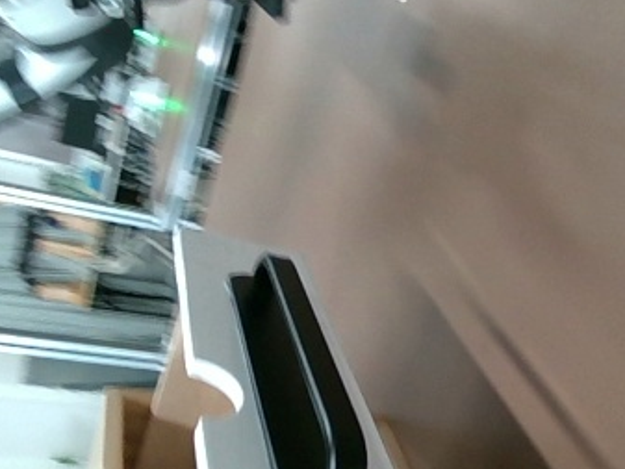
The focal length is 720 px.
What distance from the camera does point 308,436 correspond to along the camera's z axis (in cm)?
24.9

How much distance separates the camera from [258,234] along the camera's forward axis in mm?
1009

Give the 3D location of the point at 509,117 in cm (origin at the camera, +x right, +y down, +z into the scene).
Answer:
(12.8, -7.6, 46.0)

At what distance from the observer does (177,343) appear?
42.6 cm

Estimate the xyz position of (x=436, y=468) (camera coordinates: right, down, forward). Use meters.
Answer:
(0.082, 0.155, 0.463)

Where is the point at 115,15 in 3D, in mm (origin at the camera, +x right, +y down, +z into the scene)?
(-131, -147, 515)

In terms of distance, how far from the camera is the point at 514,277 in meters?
0.42

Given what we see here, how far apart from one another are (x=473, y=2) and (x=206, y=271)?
0.31m

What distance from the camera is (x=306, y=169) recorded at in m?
0.86

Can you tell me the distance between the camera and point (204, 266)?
0.37 m

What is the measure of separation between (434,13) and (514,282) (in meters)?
0.28

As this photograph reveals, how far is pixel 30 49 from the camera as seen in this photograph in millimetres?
549

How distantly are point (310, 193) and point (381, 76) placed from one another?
18.2 cm

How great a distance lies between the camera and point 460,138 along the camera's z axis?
0.52 metres

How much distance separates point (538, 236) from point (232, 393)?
213mm

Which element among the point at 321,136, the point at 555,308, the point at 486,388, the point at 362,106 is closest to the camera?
the point at 555,308

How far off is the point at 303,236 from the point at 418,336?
1.070ft

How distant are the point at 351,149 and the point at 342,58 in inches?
5.45

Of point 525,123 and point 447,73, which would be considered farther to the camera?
point 447,73

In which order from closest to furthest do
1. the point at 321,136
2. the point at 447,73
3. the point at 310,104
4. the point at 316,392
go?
1. the point at 316,392
2. the point at 447,73
3. the point at 321,136
4. the point at 310,104

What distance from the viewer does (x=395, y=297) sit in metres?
0.57

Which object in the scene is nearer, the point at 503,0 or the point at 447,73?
the point at 503,0

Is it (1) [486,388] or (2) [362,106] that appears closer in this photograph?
(1) [486,388]
